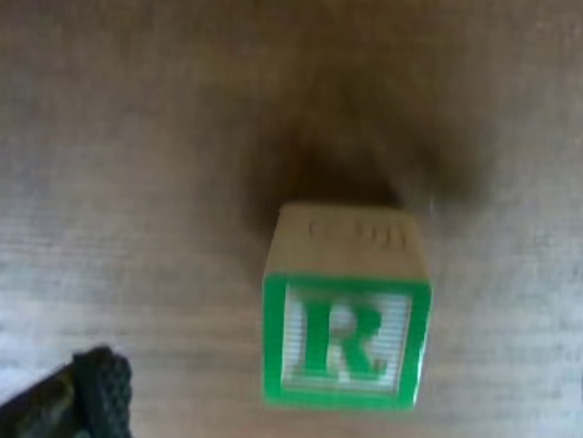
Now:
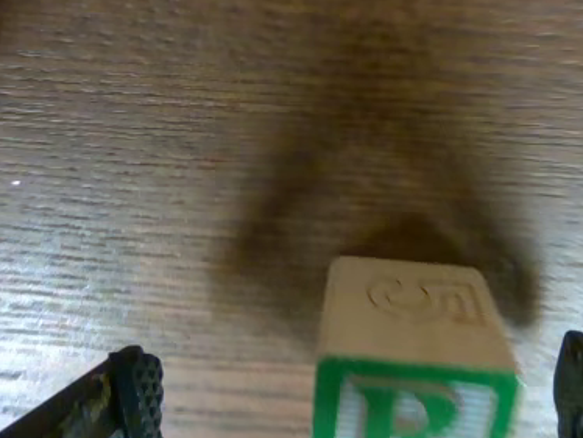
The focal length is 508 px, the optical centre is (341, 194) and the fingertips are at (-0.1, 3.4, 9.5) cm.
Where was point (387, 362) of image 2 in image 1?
[322, 278]
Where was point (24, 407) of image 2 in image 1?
[7, 360]
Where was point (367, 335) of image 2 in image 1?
[306, 258]
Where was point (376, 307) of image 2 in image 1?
[315, 238]
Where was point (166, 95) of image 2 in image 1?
[128, 67]
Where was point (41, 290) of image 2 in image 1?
[20, 249]
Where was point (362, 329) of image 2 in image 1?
[302, 254]
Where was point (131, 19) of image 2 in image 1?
out of view
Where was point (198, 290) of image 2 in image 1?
[165, 241]
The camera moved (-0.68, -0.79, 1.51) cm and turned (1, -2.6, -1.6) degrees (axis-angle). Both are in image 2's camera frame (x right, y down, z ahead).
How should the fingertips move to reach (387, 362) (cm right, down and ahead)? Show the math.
In image 1: (322, 278)
Lens distortion: small
Corrected for the turn = (322, 278) rotated by (-1, 2.6, 1.6) degrees = (343, 287)
Disparity in y = 287 − 362 = -75 px
Pixels from centre = 287 − 194 = 93 px
Depth = (focal length × move down − pixels from centre × move ahead) / disparity = (508 × (-0.79) − 93 × 1.51) / (-75) = (-401.32 − 140.43) / (-75) = -541.75 / (-75) = 7.2 cm
Right of the camera = (x − centre x) × depth / focal length = (387 − 341) × 7.2 / 508 = 0.7 cm
Down from the camera = (y − centre y) × depth / focal length = (362 − 194) × 7.2 / 508 = 2.4 cm
Offset = (right, down, depth) − fingertips = (0.7, 2.4, 7.2) − (-0.1, 3.4, 9.5) = (0.8, -1.0, -2.3) cm
Is that point where the fingertips would close? no
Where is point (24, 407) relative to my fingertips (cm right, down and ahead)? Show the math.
In image 1: (7, 360)
Lens distortion: small
Corrected for the turn = (7, 360) rotated by (-1, 2.6, 1.6) degrees = (33, 356)
Disparity in y = 356 − 407 = -51 px
Pixels from centre = 356 − 194 = 162 px
Depth = (focal length × move down − pixels from centre × move ahead) / disparity = (508 × (-0.79) − 162 × 1.51) / (-51) = (-401.32 − 244.62) / (-51) = -645.94 / (-51) = 12.7 cm
Right of the camera = (x − centre x) × depth / focal length = (24 − 341) × 12.7 / 508 = -7.9 cm
Down from the camera = (y − centre y) × depth / focal length = (407 − 194) × 12.7 / 508 = 5.3 cm
Offset = (right, down, depth) − fingertips = (-7.9, 5.3, 12.7) − (-0.1, 3.4, 9.5) = (-7.8, 1.9, 3.2) cm
Is that point where the fingertips would close? no
